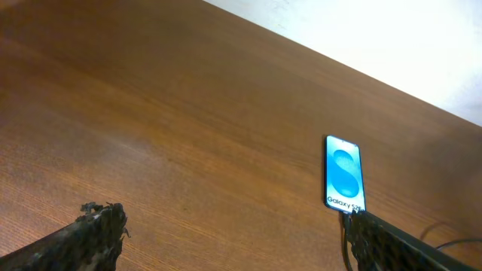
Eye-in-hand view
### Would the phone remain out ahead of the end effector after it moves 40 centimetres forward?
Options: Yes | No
No

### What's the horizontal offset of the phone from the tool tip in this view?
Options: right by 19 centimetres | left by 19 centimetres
right by 19 centimetres

